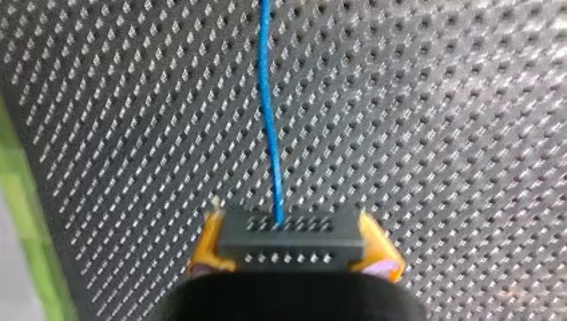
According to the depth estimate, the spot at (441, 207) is 38 cm from the camera.
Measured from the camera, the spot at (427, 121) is 35 cm away.
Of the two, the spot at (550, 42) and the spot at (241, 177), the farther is the spot at (241, 177).
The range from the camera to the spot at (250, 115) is 36 cm.
